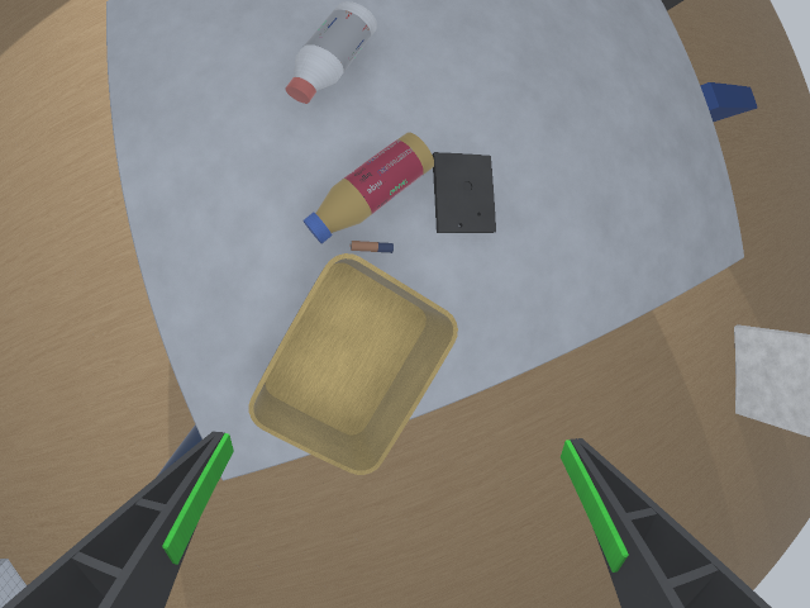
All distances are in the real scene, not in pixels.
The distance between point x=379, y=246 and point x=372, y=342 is 101 mm.
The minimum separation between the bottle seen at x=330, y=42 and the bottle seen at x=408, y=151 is 88 mm.
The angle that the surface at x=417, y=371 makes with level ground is 90°.
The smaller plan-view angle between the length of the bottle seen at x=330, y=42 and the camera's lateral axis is 62°.
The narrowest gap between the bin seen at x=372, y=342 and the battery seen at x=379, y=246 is 10 mm.
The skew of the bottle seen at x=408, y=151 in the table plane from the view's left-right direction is 39°.
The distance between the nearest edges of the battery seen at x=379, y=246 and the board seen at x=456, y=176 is 51 mm.
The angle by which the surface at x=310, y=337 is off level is 0°.
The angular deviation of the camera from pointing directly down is 13°.
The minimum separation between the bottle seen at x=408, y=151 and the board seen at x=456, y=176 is 10 mm.
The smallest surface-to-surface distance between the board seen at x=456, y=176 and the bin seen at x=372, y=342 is 76 mm.
